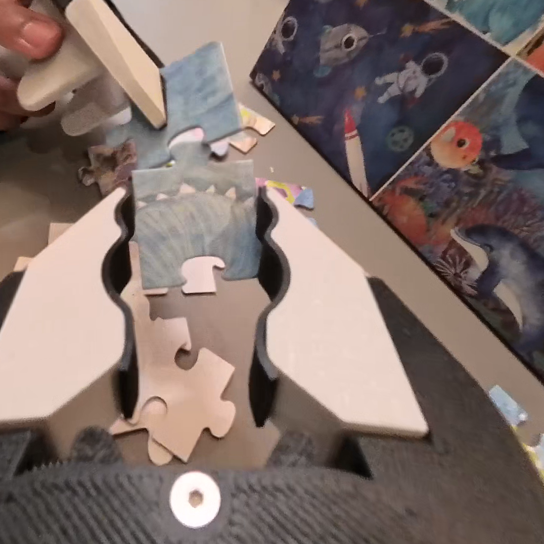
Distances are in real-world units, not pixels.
- point (282, 49) to point (520, 517) dist: 31.5 cm
- measured distance point (463, 485) to point (0, 104): 23.6 cm
- distance camera to point (463, 485): 6.5 cm
- farther from camera (point (0, 104) vs point (464, 391)): point (0, 104)
- camera range to point (255, 309): 22.3 cm
